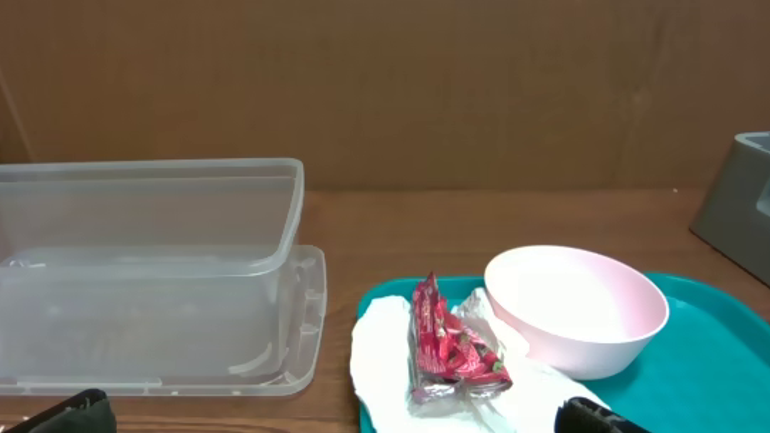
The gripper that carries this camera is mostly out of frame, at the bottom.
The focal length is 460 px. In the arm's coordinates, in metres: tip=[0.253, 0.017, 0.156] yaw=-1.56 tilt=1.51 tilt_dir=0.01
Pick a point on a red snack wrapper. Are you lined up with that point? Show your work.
Red snack wrapper: pixel (457, 366)
Spot straight below the gripper: below the image
Offset right in the image ≈ 0.076 m
Offset up in the image ≈ 0.155 m
Image right, in the arm's axes = (cos(yaw), sin(yaw)) = (cos(-1.56), sin(-1.56)) = (0.011, -1.000)
Image up, in the arm's axes = (-sin(yaw), cos(yaw)) = (1.000, 0.011)
Move = offset right · image right + offset up · image up = 0.076 · (0.011, -1.000) + 0.155 · (1.000, 0.011) = (0.156, -0.074) m
Goal = tip + move = (0.253, 0.017) + (0.156, -0.074) = (0.409, -0.057) m
Distance to move = √(0.156² + (-0.074)²) = 0.173 m
Lined up (within 0.02 m)? 0.173 ≥ 0.02, so no
